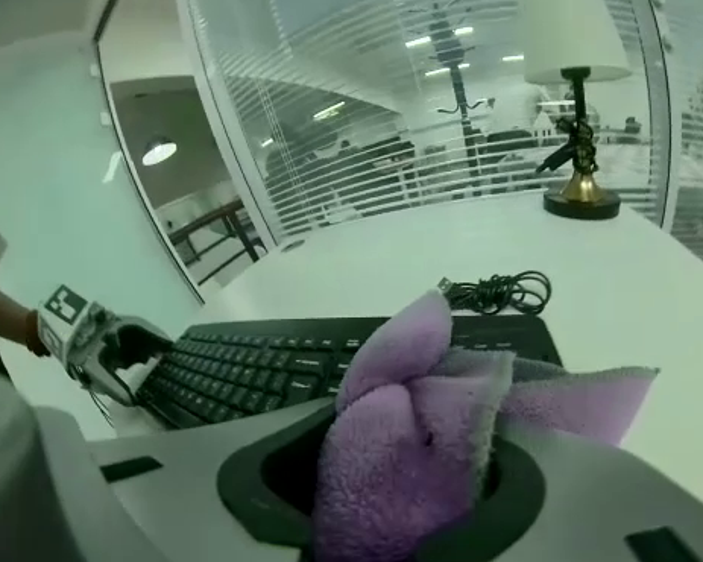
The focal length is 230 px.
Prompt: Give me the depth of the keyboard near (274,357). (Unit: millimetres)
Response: 191 millimetres

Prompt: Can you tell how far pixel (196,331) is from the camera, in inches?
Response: 11.8 inches

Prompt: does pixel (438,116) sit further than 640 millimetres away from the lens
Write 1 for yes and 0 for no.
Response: 0

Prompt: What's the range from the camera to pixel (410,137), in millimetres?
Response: 421 millimetres

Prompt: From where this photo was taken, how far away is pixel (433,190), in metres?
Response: 0.459 metres

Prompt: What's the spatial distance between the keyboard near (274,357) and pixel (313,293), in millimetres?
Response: 144 millimetres

